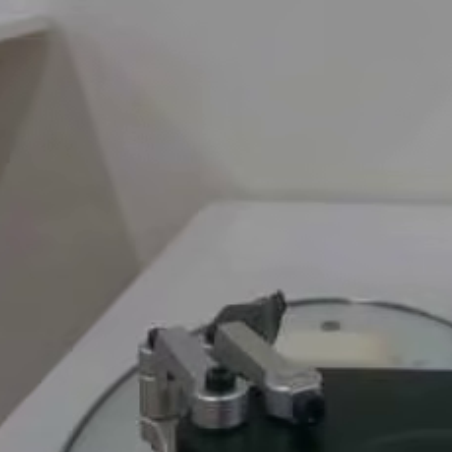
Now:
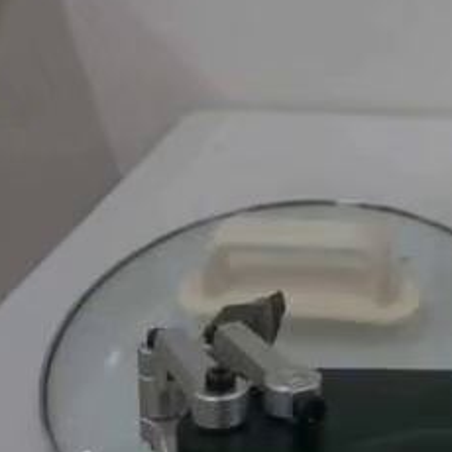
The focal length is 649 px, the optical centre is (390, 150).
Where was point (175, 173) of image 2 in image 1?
[192, 268]
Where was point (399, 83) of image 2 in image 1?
[415, 170]
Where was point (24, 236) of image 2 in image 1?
[44, 325]
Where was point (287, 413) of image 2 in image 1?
on the gripper
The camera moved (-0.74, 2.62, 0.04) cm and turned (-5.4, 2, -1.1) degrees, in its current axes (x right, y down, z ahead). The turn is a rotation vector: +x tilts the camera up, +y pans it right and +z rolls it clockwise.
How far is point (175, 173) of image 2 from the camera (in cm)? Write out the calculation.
In image 1: (192, 268)
Lens distortion: small
Corrected for the turn = (192, 268) rotated by (5.4, -2, 1.1) degrees = (168, 203)
Disparity in y = 203 - 173 = 30 px
Pixels from centre = 203 - 150 = 53 px
Depth = (focal length * move down - pixels from centre * move ahead) / disparity = (649 * 2.62 - 53 * 0.04) / 30 = (1700.38 - 2.12) / 30 = 1698.26 / 30 = 56.6 cm
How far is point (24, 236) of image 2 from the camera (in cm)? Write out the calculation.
In image 1: (44, 325)
Lens distortion: small
Corrected for the turn = (44, 325) rotated by (5.4, -2, 1.1) degrees = (19, 257)
Disparity in y = 257 - 236 = 21 px
Pixels from centre = 257 - 150 = 107 px
Depth = (focal length * move down - pixels from centre * move ahead) / disparity = (649 * 2.62 - 107 * 0.04) / 21 = (1700.38 - 4.28) / 21 = 1696.1 / 21 = 80.8 cm
